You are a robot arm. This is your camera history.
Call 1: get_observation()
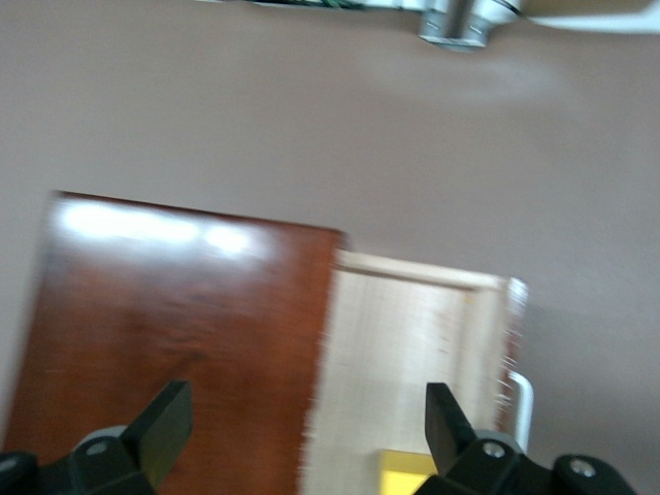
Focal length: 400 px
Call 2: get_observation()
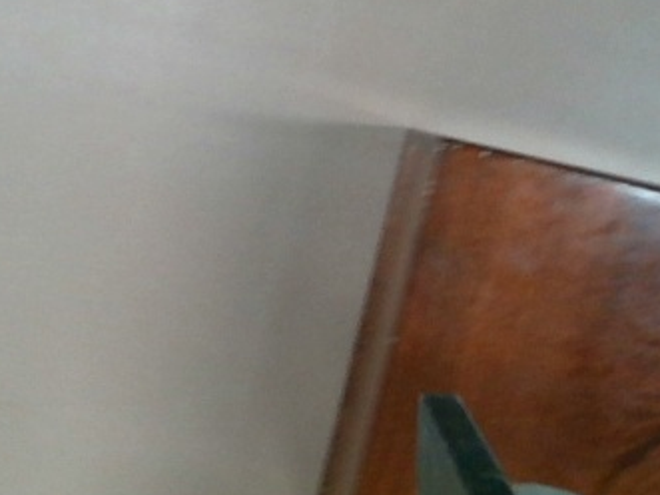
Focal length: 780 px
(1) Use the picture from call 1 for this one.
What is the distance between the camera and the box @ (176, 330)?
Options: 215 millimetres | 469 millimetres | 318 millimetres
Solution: 318 millimetres
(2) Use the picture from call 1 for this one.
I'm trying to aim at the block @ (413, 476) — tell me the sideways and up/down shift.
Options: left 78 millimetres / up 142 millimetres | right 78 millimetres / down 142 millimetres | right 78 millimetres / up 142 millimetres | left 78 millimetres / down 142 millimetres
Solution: right 78 millimetres / down 142 millimetres
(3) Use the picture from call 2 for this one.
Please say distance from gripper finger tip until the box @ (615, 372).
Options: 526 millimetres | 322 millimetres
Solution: 322 millimetres
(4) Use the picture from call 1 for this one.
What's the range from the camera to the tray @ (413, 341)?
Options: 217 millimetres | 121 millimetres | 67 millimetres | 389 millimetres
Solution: 389 millimetres
